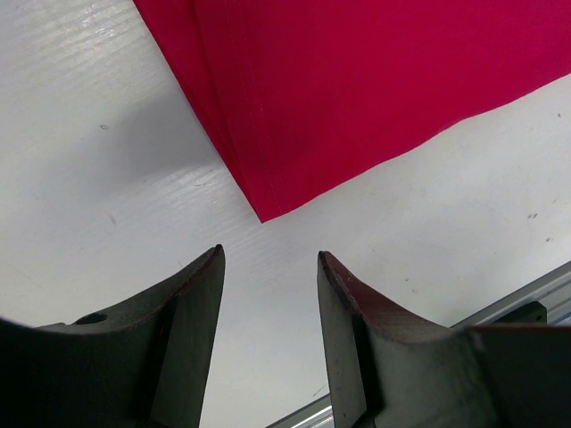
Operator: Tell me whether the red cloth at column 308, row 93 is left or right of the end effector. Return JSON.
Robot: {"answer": "right"}
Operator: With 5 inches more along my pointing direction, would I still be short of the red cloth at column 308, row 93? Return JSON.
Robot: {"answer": false}
